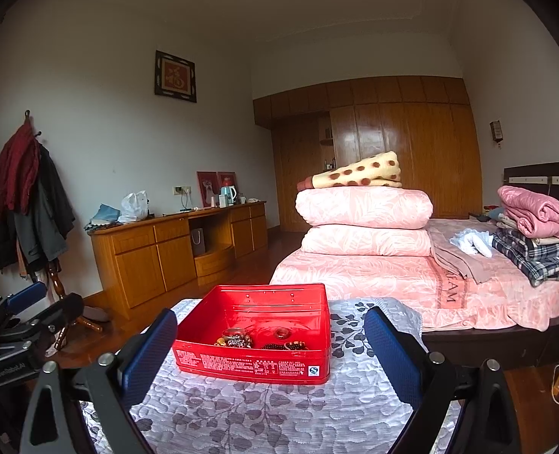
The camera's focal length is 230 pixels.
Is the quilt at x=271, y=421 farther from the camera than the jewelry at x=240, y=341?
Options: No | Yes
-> No
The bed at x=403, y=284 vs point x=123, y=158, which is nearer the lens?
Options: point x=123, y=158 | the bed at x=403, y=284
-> the bed at x=403, y=284
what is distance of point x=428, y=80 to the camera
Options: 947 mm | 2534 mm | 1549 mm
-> 2534 mm
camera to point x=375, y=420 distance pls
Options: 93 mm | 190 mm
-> 190 mm
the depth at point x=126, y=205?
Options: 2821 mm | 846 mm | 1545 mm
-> 1545 mm
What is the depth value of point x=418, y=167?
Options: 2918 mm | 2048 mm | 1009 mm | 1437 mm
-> 2918 mm
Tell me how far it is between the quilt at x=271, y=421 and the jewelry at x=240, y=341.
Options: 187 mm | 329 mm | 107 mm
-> 187 mm
